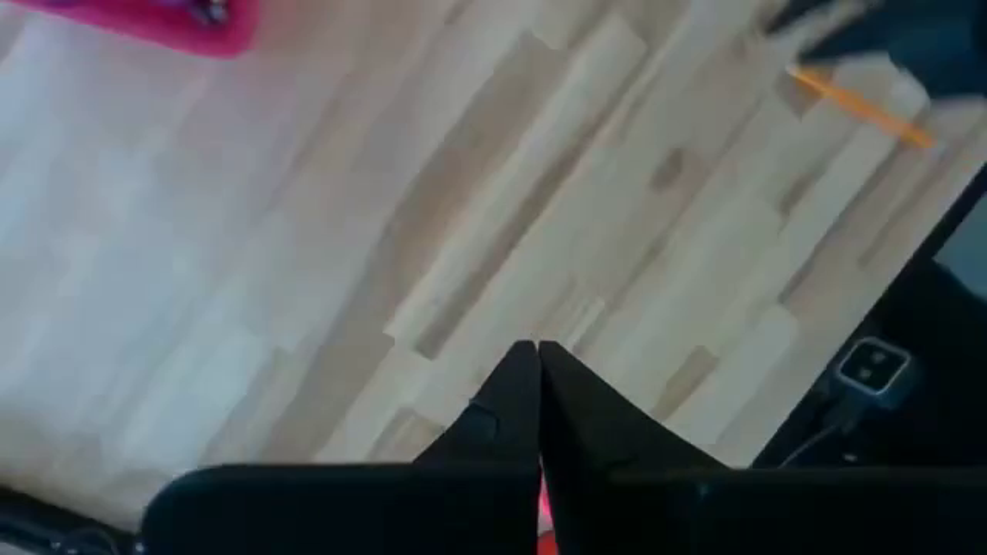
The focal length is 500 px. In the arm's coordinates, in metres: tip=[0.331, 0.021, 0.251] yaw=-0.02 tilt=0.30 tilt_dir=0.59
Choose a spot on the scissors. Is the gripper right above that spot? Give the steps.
Scissors: pixel (927, 31)
Spot straight below the gripper: (425, 247)
Error right in the image ≈ 0.246 m
Error up in the image ≈ 0.117 m
Image right, in the arm's axes = (cos(yaw), sin(yaw)) = (cos(-0.02), sin(-0.02)) = (1.000, -0.020)
Image up, in the arm's axes = (-sin(yaw), cos(yaw)) = (0.020, 1.000)
Move = error right · image right + error up · image up = 0.246 · (1.000, -0.020) + 0.117 · (0.020, 1.000) = (0.248, 0.112) m
New position = tip + move = (0.331, 0.021) + (0.248, 0.112) = (0.579, 0.133) m
Distance to move = √(0.248² + 0.112²) = 0.272 m
Lined up (within 0.02 m)? 0.272 ≥ 0.02, so no
